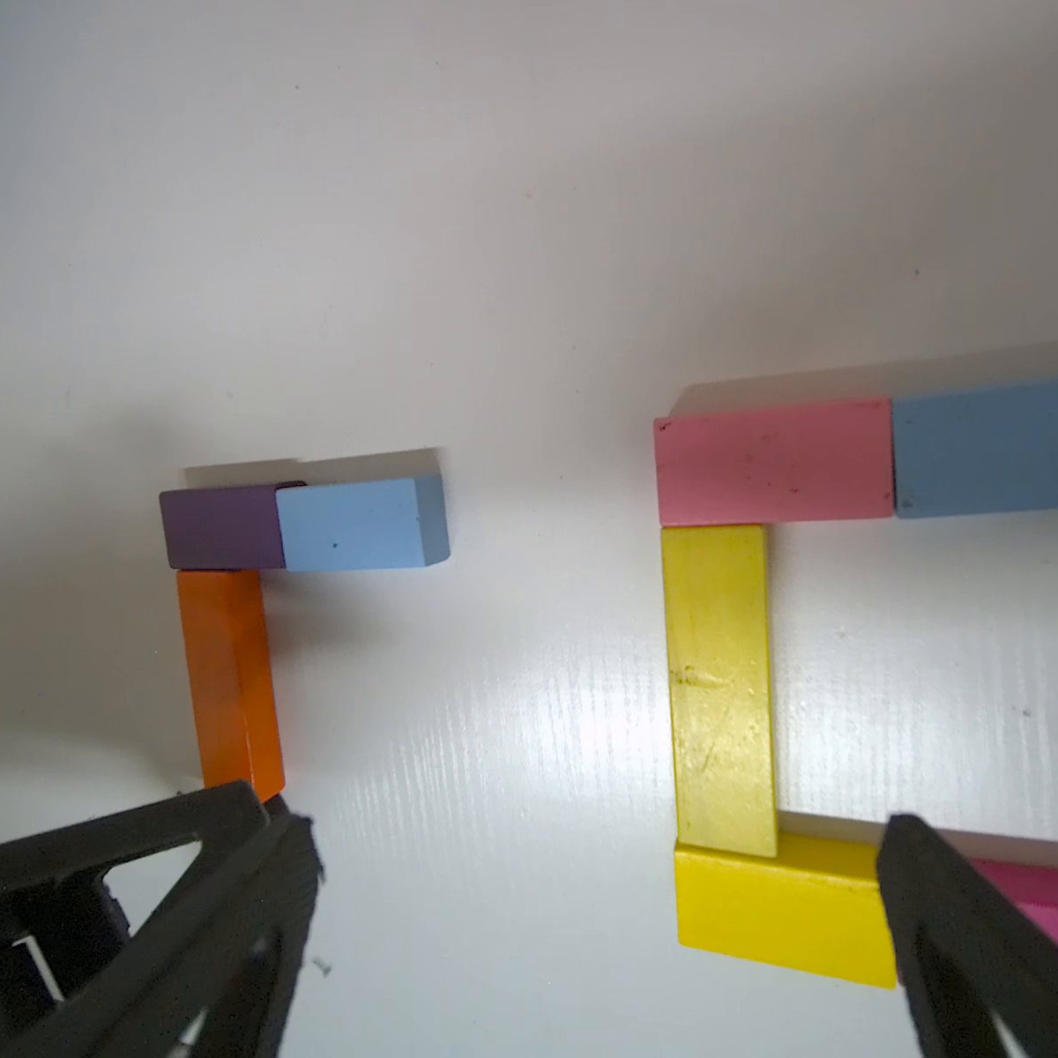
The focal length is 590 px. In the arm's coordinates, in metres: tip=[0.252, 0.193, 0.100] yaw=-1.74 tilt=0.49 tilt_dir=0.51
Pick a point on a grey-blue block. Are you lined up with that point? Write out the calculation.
Grey-blue block: at (1050, 438)
Where the gripper would land: (677, 686)
Gap right in the picture ≈ 0.085 m
Gap up in the picture ≈ 0.065 m
Picture right, in the arm's axes = (cos(yaw), sin(yaw)) = (cos(-1.74), sin(-1.74)) = (-0.168, -0.986)
Picture up, in the arm's axes = (-sin(yaw), cos(yaw)) = (0.986, -0.168)
Move = gap right * picture right + gap up * picture up = 0.085 * (-0.168, -0.986) + 0.065 * (0.986, -0.168) = (0.050, -0.095) m
New position = tip + move = (0.252, 0.193) + (0.050, -0.095) = (0.302, 0.098) m
Distance to move = sqrt(0.050^2 + (-0.095)^2) = 0.107 m
Lined up (within 0.02 m)? 0.107 >= 0.02, so no
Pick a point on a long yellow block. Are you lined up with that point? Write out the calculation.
Long yellow block: at (719, 685)
Where the gripper would land: (677, 686)
Gap right in the picture ≈ 0.012 m
Gap up in the picture ≈ 0.002 m
Picture right, in the arm's axes = (cos(yaw), sin(yaw)) = (cos(-1.74), sin(-1.74)) = (-0.168, -0.986)
Picture up, in the arm's axes = (-sin(yaw), cos(yaw)) = (0.986, -0.168)
Move = gap right * picture right + gap up * picture up = 0.012 * (-0.168, -0.986) + 0.002 * (0.986, -0.168) = (0.000, -0.012) m
New position = tip + move = (0.252, 0.193) + (0.000, -0.012) = (0.252, 0.181) m
Distance to move = sqrt(0.000^2 + (-0.012)^2) = 0.012 m
Lined up (within 0.02 m)? 0.012 < 0.02, so yes
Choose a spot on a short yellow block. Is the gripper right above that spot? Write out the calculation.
Short yellow block: at (777, 905)
Where the gripper would land: (677, 686)
Gap right in the picture ≈ 0.029 m
Gap up in the picture ≈ -0.057 m
Picture right, in the arm's axes = (cos(yaw), sin(yaw)) = (cos(-1.74), sin(-1.74)) = (-0.168, -0.986)
Picture up, in the arm's axes = (-sin(yaw), cos(yaw)) = (0.986, -0.168)
Move = gap right * picture right + gap up * picture up = 0.029 * (-0.168, -0.986) + (-0.057) * (0.986, -0.168) = (-0.061, -0.019) m
New position = tip + move = (0.252, 0.193) + (-0.061, -0.019) = (0.191, 0.174) m
Distance to move = sqrt((-0.061)^2 + (-0.019)^2) = 0.064 m
Lined up (within 0.02 m)? 0.064 >= 0.02, so no
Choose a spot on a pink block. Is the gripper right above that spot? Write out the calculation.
Pink block: at (772, 460)
Where the gripper would land: (677, 686)
Gap right in the picture ≈ 0.025 m
Gap up in the picture ≈ 0.061 m
Picture right, in the arm's axes = (cos(yaw), sin(yaw)) = (cos(-1.74), sin(-1.74)) = (-0.168, -0.986)
Picture up, in the arm's axes = (-sin(yaw), cos(yaw)) = (0.986, -0.168)
Move = gap right * picture right + gap up * picture up = 0.025 * (-0.168, -0.986) + 0.061 * (0.986, -0.168) = (0.056, -0.035) m
New position = tip + move = (0.252, 0.193) + (0.056, -0.035) = (0.308, 0.158) m
Distance to move = sqrt(0.056^2 + (-0.035)^2) = 0.066 m
Lined up (within 0.02 m)? 0.066 >= 0.02, so no
